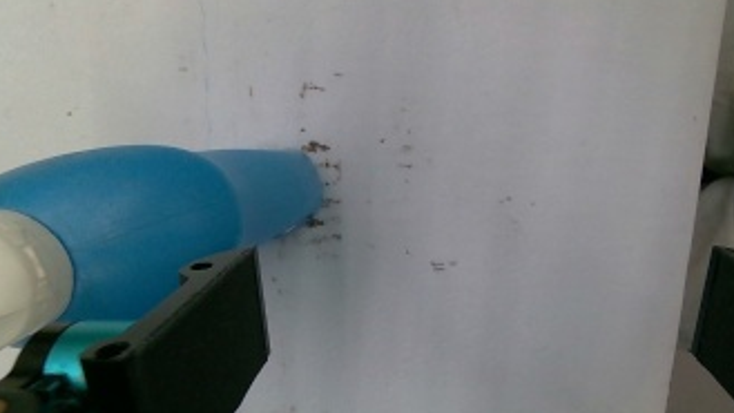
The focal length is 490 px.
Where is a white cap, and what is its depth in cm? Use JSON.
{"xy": [18, 266], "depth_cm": 10.8}
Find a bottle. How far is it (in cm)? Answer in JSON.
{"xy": [90, 222], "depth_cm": 12.4}
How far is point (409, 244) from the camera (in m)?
0.301
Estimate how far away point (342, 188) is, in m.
0.293
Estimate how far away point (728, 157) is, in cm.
44.5
